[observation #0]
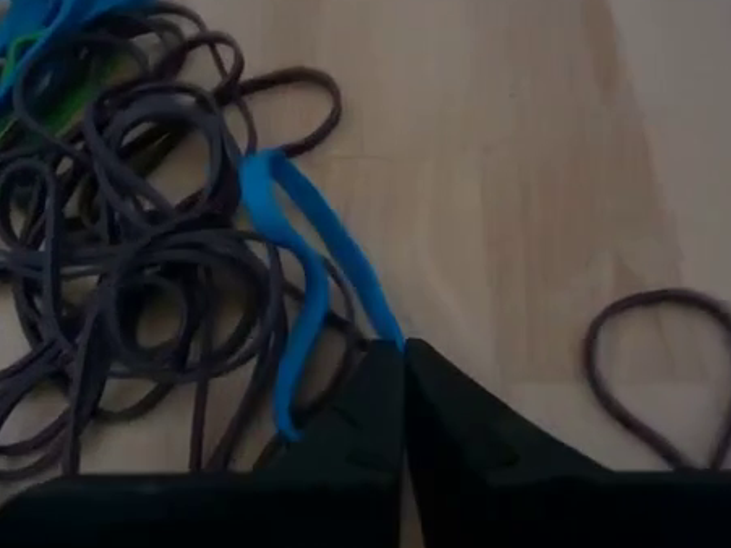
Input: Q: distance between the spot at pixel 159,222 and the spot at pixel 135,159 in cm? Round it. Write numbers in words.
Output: Three centimetres
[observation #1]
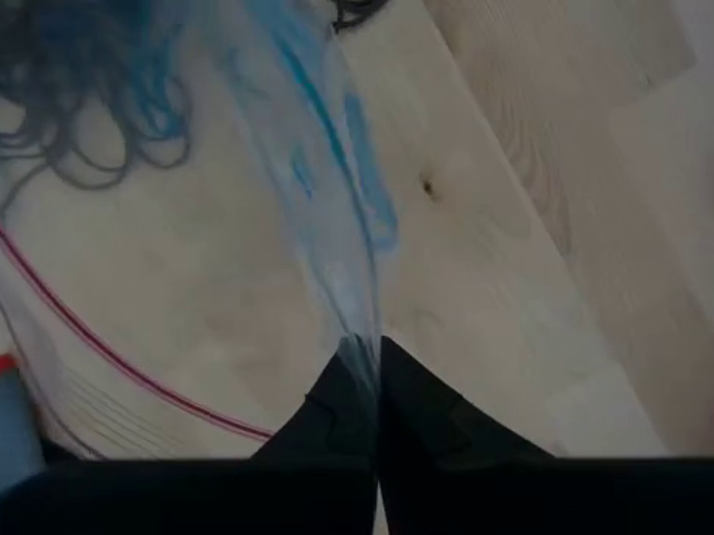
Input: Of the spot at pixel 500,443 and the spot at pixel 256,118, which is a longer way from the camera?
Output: The spot at pixel 256,118
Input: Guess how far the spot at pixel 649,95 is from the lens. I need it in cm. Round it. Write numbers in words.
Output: Twenty-two centimetres
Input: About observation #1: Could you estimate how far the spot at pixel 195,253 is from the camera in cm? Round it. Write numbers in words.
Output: Twenty-four centimetres
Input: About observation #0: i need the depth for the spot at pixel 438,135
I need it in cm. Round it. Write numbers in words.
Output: Fourteen centimetres
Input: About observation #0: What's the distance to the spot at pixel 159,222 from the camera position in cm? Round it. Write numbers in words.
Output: Twelve centimetres
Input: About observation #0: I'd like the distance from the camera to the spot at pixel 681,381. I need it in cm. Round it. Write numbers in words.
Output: Eleven centimetres
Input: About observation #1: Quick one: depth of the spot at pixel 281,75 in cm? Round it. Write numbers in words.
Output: Twenty-two centimetres
